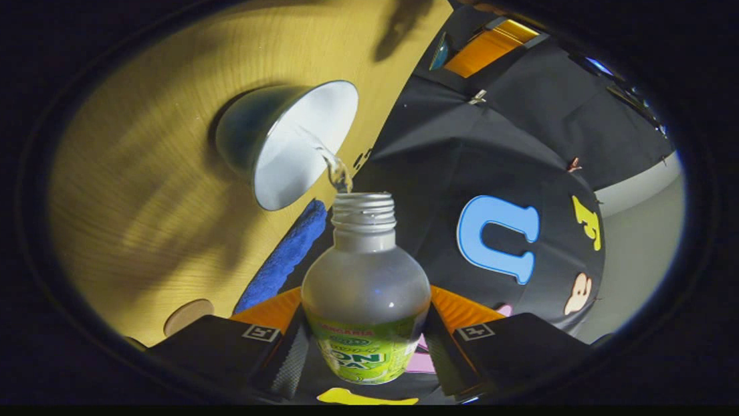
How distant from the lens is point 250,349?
5.0cm

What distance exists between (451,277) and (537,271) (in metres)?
0.308

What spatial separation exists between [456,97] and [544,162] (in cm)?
38.5

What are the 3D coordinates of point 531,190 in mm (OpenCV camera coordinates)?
(507, -59, 521)

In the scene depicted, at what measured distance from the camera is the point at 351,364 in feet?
0.280

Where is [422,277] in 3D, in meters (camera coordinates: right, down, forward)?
(0.025, 0.038, 0.094)

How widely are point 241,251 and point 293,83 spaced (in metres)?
0.185

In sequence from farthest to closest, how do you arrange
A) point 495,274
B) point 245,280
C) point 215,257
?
point 495,274 > point 245,280 > point 215,257

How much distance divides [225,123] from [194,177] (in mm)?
43

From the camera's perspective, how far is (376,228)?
8.9cm

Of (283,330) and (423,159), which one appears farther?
(423,159)

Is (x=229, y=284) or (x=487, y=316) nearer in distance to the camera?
(x=487, y=316)

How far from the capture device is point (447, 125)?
0.588 metres

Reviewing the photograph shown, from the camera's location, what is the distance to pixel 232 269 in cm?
18.6

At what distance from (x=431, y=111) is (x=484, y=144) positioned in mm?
205

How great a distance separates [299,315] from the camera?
0.089 metres

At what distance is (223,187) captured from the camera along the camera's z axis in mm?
118

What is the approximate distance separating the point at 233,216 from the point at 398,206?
1.747ft

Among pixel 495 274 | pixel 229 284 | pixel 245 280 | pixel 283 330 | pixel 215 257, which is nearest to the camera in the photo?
pixel 283 330

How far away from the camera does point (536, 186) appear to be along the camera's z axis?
1.696 feet

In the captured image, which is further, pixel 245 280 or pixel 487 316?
pixel 245 280

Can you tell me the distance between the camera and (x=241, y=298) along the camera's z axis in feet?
0.788

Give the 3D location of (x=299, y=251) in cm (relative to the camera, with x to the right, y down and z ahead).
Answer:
(-11.9, 8.5, 34.2)
